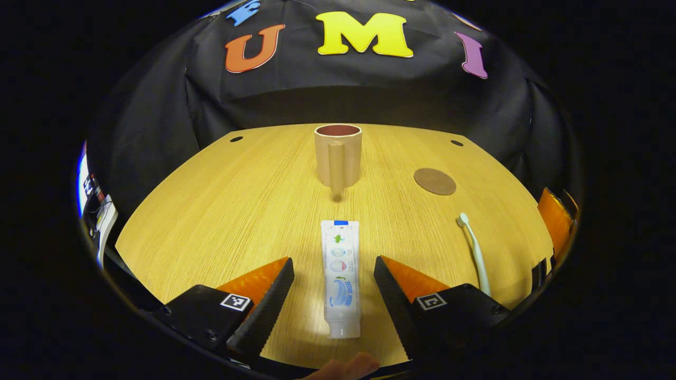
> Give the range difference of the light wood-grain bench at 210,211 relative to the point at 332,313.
11.2 cm.
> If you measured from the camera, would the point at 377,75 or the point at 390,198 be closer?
The point at 390,198.
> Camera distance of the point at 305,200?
25.3 cm.
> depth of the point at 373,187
27.1 cm.
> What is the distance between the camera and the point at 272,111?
54.2 cm.
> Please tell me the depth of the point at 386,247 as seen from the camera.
18.2 cm.
